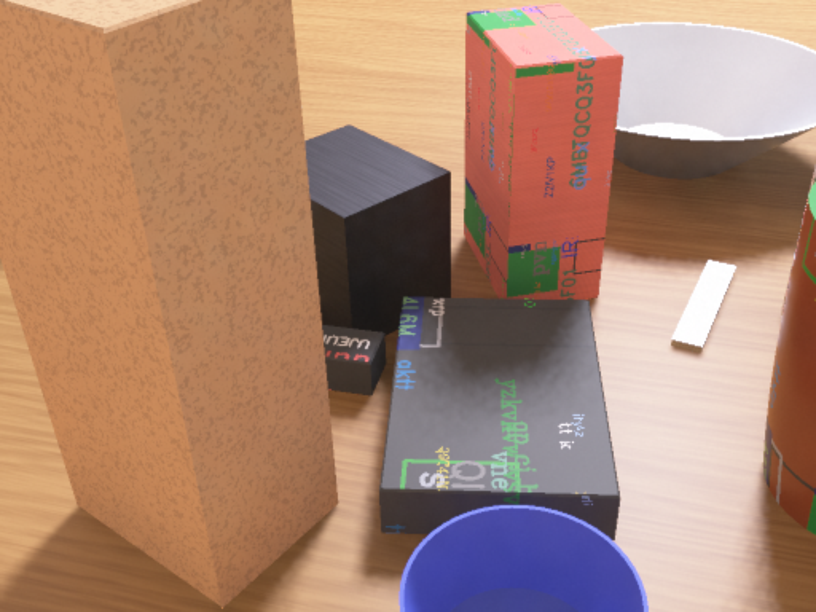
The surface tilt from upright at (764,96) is 48 deg.
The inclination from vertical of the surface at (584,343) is 90 deg.
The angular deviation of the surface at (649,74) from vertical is 48 deg.
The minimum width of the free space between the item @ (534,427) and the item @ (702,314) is 3.5 cm.
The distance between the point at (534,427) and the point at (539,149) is 11.8 cm.
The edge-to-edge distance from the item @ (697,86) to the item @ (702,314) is 5.9 cm.
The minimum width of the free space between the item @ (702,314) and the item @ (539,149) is 3.8 cm.
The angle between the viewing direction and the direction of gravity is 56 deg.
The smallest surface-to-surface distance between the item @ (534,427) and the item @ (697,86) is 11.4 cm.
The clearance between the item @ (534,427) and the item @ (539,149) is 1.9 cm.
